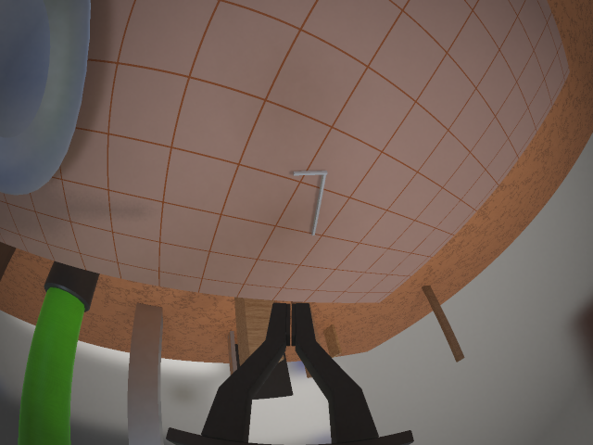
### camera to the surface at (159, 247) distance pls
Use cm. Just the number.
22.8

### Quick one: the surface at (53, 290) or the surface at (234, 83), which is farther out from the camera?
surface at (53, 290)

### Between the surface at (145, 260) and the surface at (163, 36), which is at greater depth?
surface at (145, 260)

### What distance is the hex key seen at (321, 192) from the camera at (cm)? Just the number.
21.6

